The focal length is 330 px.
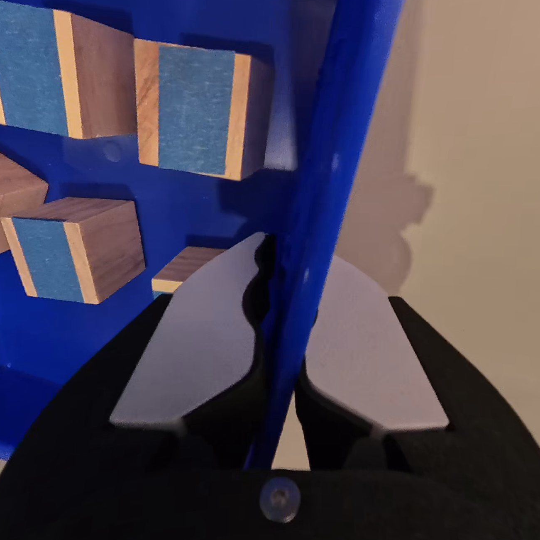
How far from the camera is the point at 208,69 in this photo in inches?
4.28

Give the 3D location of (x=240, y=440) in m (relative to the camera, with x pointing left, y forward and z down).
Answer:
(0.006, 0.076, 0.038)

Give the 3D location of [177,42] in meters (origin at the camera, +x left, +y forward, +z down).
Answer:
(0.037, 0.137, -0.093)

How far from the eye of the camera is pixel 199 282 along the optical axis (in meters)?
0.099

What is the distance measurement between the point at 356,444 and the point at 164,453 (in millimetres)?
34

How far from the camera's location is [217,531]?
4.6cm

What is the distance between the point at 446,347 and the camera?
7.8 centimetres

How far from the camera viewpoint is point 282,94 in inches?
5.45

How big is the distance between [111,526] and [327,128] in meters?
0.082

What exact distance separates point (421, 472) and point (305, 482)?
0.067ft

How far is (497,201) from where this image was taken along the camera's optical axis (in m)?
0.144

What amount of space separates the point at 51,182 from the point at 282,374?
6.54 inches

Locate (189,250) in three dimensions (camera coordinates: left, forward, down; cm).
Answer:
(4.0, 17.2, -1.0)

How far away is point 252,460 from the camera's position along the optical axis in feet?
0.328

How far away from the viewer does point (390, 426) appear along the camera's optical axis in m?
0.062

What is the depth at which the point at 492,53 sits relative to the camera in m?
0.123
